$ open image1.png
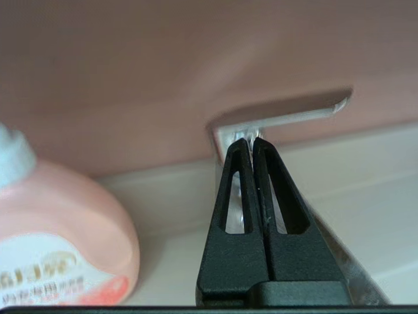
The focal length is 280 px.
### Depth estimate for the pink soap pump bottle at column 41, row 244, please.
Roughly 18 cm.

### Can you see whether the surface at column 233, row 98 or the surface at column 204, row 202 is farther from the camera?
The surface at column 204, row 202.

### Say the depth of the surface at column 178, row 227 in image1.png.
Roughly 30 cm.

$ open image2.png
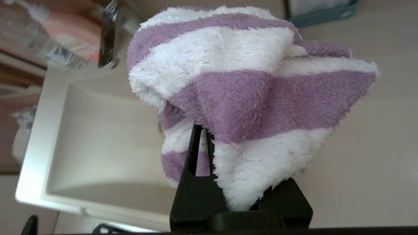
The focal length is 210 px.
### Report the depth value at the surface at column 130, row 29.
Roughly 44 cm.

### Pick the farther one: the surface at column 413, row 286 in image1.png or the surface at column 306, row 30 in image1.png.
The surface at column 413, row 286 in image1.png.

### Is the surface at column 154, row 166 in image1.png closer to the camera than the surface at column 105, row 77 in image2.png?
Yes.

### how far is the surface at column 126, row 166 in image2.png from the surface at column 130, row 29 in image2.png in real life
Roughly 35 cm.

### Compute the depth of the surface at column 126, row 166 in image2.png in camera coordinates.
Roughly 57 cm.

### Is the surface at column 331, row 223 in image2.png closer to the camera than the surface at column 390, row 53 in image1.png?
No.

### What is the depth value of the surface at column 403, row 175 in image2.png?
Roughly 29 cm.

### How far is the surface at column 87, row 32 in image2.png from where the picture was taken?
Roughly 47 cm.

